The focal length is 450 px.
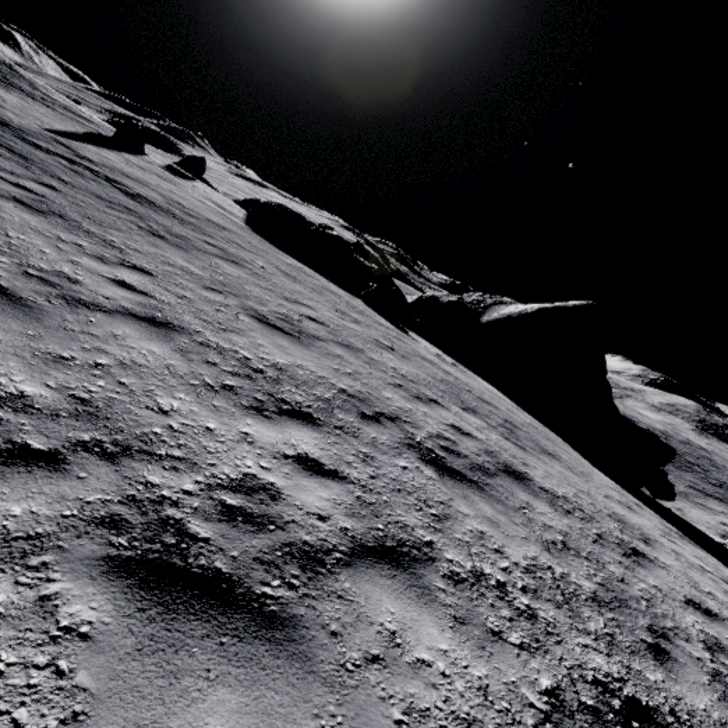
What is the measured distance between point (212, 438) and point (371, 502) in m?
1.63

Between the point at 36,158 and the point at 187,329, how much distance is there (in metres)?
9.01

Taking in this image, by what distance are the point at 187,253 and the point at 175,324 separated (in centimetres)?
451

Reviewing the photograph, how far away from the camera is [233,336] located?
672 centimetres

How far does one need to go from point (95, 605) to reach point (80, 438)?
1.40m

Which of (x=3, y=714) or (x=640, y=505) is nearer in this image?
(x=3, y=714)

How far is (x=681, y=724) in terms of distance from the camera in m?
3.63

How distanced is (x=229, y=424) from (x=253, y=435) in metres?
0.25

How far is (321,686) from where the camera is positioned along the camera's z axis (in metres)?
2.51

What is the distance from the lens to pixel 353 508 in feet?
13.8

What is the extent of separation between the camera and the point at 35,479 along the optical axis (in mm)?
2889

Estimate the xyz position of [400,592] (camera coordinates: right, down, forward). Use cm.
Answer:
(29, 175, 349)

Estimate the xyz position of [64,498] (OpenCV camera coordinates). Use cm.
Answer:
(-181, 81, 286)

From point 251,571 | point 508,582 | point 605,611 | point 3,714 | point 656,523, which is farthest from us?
point 656,523

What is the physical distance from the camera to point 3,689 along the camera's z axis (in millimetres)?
1922

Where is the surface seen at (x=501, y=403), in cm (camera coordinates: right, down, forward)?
(432, 122, 1378)

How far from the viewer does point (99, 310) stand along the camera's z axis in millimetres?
5421

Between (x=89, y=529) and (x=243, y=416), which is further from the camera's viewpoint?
(x=243, y=416)

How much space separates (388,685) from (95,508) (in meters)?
2.07

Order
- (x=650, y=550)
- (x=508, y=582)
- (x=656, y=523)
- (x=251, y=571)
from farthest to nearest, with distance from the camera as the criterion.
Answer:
(x=656, y=523) > (x=650, y=550) > (x=508, y=582) > (x=251, y=571)

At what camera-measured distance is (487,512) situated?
5545mm

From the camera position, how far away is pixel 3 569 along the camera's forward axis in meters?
2.33

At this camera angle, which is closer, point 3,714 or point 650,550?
point 3,714
